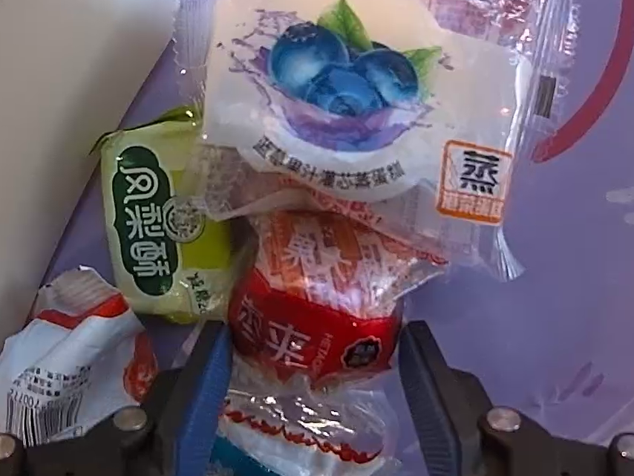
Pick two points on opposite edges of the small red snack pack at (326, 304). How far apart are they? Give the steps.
True size ≈ 3.9 cm
Opposite edges: (251, 271), (396, 336)
Size in pixels = √((396 − 251)² + (336 − 271)²) = 159 px
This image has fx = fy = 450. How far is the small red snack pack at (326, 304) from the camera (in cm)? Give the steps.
Distance from the camera = focal length × true size ÷ size in pixels = 450 × 3.9 ÷ 159 = 11.0 cm
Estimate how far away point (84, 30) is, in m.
0.089
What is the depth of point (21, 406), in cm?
10.1
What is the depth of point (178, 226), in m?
0.129
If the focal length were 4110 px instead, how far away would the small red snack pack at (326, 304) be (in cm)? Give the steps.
Distance from the camera = focal length × true size ÷ size in pixels = 4110 × 3.9 ÷ 159 = 100.8 cm
